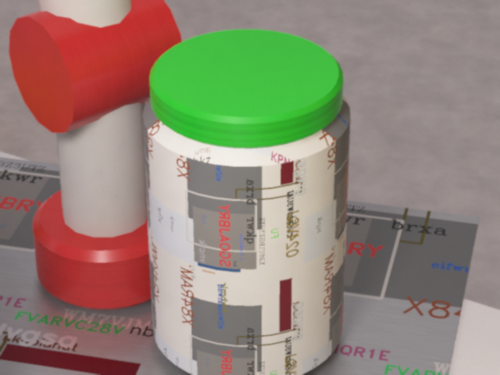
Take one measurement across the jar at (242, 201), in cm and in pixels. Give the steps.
Physical size ≈ 8.7 cm
Endpoints: (147, 201), (347, 201)
Size in the image = 347 − 147 = 200 px
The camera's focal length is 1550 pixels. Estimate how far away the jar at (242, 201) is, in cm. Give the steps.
Distance from the camera = focal length × physical size ÷ size in the image = 1550 × 8.7 ÷ 200 = 67.4 cm
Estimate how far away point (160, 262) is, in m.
0.684
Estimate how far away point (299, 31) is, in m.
2.695
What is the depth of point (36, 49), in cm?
69.1
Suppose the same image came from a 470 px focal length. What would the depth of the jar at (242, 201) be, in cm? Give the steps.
Distance from the camera = focal length × physical size ÷ size in the image = 470 × 8.7 ÷ 200 = 20.4 cm
